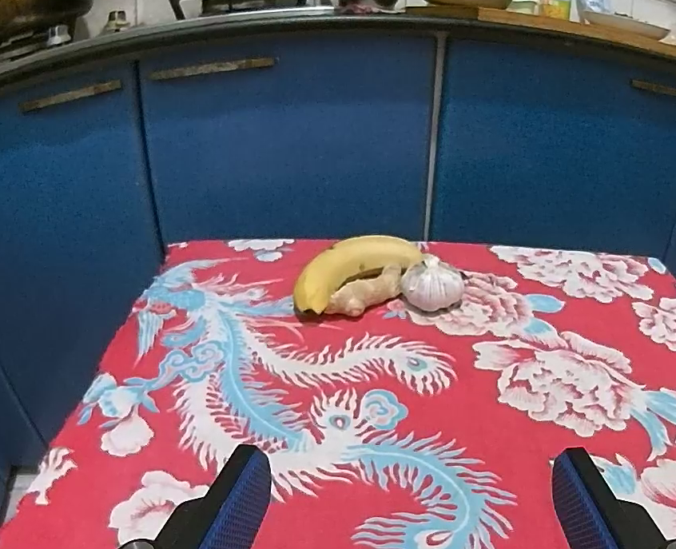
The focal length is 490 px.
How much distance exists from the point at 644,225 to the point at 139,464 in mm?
813

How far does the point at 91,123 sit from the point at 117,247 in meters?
0.18

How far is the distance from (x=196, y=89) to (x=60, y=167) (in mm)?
219

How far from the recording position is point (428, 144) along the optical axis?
63.8 cm

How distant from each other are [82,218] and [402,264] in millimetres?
461

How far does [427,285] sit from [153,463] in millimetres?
259

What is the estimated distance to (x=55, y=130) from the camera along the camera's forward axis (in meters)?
0.57

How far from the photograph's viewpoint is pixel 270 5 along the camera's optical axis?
0.75m

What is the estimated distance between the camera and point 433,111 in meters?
0.62

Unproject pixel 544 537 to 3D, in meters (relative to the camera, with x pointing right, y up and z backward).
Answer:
(0.112, -0.146, -0.229)

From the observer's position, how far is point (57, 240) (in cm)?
64.2

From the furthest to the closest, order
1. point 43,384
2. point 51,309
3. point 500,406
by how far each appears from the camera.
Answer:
1. point 43,384
2. point 51,309
3. point 500,406

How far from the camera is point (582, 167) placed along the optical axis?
66.6 centimetres

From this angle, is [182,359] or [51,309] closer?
[182,359]

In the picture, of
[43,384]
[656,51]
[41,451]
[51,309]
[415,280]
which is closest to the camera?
[415,280]

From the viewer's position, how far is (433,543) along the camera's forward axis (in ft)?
0.77

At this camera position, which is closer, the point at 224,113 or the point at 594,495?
the point at 594,495

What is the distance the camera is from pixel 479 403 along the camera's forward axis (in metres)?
0.33

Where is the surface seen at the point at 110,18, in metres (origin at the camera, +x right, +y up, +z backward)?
(-0.337, 0.368, -0.587)

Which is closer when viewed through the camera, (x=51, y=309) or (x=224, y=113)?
(x=224, y=113)

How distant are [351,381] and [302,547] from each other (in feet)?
0.46

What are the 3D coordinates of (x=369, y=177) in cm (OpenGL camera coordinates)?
(4.0, 13.0, -65.6)

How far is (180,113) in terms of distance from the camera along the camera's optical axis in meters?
0.59
